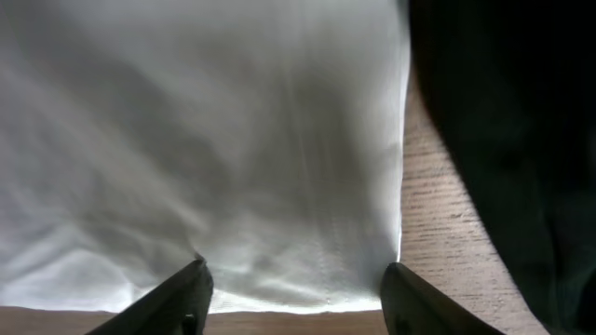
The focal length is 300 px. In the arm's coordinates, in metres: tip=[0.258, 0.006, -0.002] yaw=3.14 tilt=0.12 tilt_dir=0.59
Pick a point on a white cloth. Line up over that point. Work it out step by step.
White cloth: at (201, 114)
Going straight down, the gripper lands at: (295, 270)
Error right in the image: about -0.025 m
Error up in the image: about 0.050 m
Image right, in the arm's axes = (cos(yaw), sin(yaw)) = (cos(3.14), sin(3.14)) = (-1.000, 0.002)
Image up, in the arm's axes = (-sin(yaw), cos(yaw)) = (-0.002, -1.000)
Move = error right * image right + error up * image up = -0.025 * (-1.000, 0.002) + 0.050 * (-0.002, -1.000) = (0.025, -0.050) m
Target = tip + move = (0.258, 0.006) + (0.025, -0.050) = (0.283, -0.044) m
Length of the move = sqrt(0.025^2 + (-0.050)^2) = 0.056 m
Lined up before moving (within 0.02 m)? 0.056 >= 0.02, so no
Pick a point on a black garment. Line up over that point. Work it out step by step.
Black garment: at (504, 51)
Going straight down, the gripper lands at: (295, 270)
Error right in the image: about 0.040 m
Error up in the image: about 0.068 m
Image right, in the arm's axes = (cos(yaw), sin(yaw)) = (cos(3.14), sin(3.14)) = (-1.000, 0.002)
Image up, in the arm's axes = (-sin(yaw), cos(yaw)) = (-0.002, -1.000)
Move = error right * image right + error up * image up = 0.040 * (-1.000, 0.002) + 0.068 * (-0.002, -1.000) = (-0.040, -0.068) m
Target = tip + move = (0.258, 0.006) + (-0.040, -0.068) = (0.218, -0.062) m
Length of the move = sqrt((-0.040)^2 + (-0.068)^2) = 0.079 m
Lined up before moving (within 0.02 m)? 0.079 >= 0.02, so no
